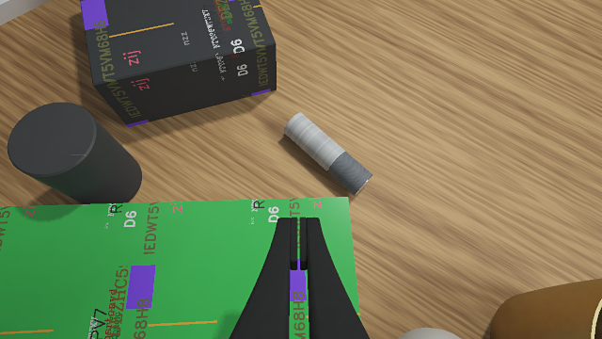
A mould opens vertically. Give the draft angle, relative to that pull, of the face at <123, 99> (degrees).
0

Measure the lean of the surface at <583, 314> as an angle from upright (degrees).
1

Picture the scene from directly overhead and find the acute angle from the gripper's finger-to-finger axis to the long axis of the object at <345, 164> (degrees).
44

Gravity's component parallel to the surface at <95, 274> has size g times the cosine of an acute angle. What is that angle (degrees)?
90

